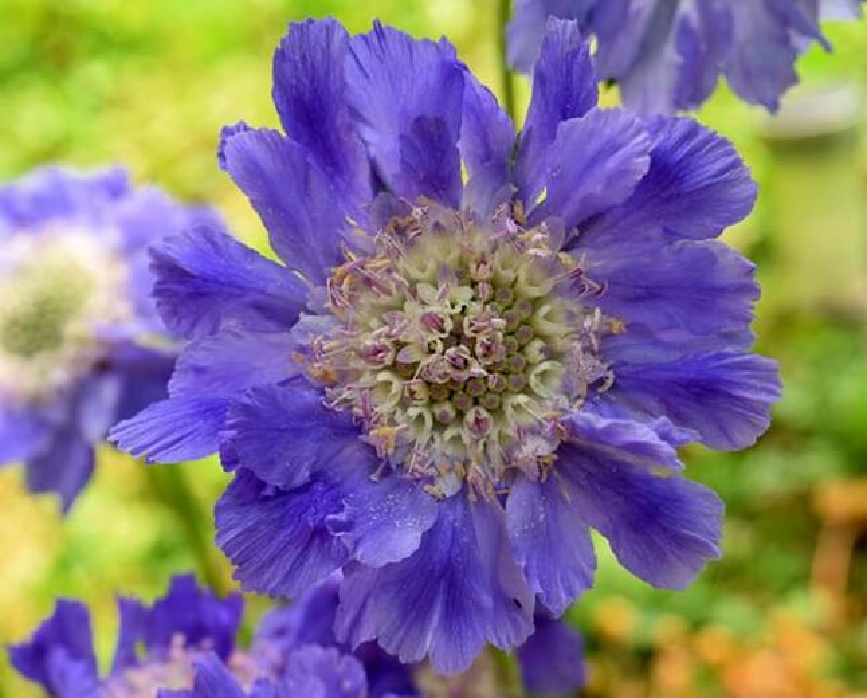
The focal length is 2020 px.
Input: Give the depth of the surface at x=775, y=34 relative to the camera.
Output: 0.248 metres
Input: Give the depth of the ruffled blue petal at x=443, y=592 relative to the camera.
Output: 0.209 metres
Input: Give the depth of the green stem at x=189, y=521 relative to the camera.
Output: 0.324 metres
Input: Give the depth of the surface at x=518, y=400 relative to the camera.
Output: 0.220 metres
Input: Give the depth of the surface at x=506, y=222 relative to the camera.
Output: 0.217 metres
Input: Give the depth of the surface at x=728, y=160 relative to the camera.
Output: 0.205 metres
